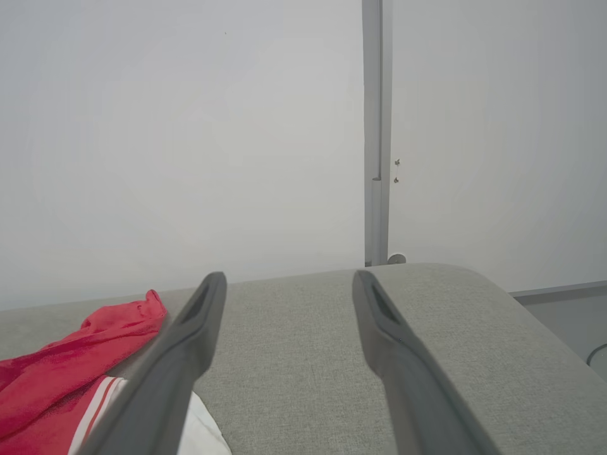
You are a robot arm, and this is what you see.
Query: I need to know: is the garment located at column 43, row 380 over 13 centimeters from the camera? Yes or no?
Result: Yes
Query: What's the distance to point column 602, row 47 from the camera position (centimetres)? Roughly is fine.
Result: 64 centimeters
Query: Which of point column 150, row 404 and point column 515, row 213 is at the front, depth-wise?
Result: Point column 150, row 404
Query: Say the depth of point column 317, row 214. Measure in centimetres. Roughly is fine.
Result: 66 centimeters
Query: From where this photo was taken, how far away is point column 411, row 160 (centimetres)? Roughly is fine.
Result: 69 centimeters
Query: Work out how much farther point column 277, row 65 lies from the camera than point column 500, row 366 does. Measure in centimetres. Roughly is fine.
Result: 21 centimeters
